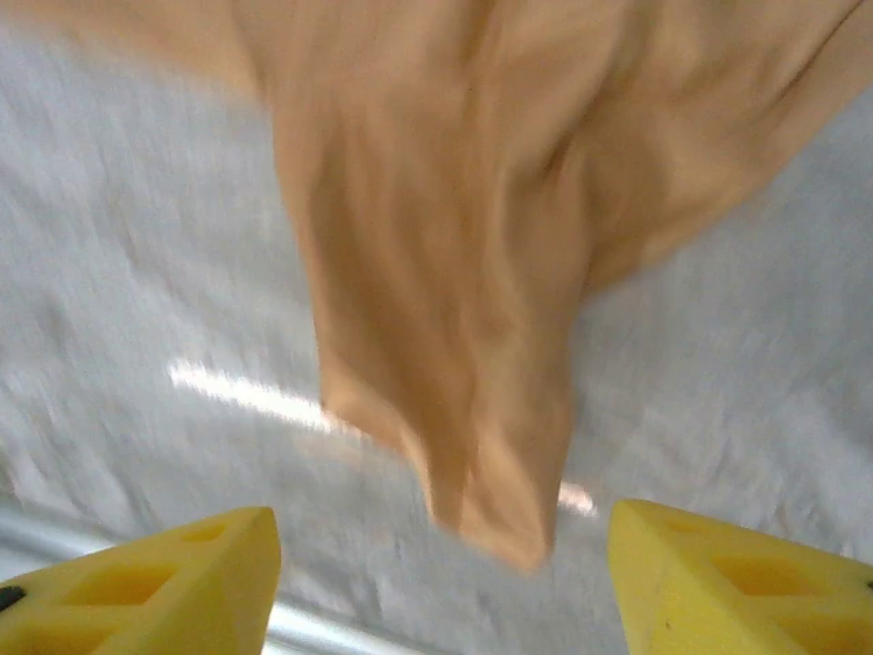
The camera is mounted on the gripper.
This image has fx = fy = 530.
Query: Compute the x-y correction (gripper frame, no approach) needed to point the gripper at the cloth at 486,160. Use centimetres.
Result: 1.4 centimetres to the right, 4.9 centimetres up.
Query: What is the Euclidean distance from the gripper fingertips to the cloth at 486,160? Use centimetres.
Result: Approximately 11.2 centimetres.
